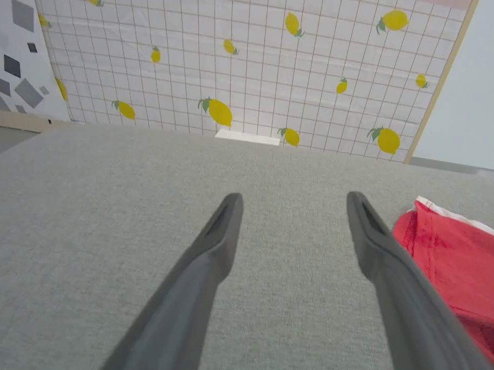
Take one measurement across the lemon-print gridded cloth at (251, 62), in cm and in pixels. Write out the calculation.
True size ≈ 114.6 cm
Edge pixels: (45, 38), (436, 84)
Size in the image = sqrt((436 - 45)^2 + (84 - 38)^2) = 394 px
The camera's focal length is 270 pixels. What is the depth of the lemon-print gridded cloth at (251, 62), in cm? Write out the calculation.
Depth = focal length * true size / size in the image = 270 * 114.6 / 394 = 78.5 cm
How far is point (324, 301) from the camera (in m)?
0.198
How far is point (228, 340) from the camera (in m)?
0.170
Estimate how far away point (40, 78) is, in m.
0.821
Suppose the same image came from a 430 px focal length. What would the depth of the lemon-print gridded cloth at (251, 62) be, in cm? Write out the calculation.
Depth = focal length * true size / size in the image = 430 * 114.6 / 394 = 125.1 cm
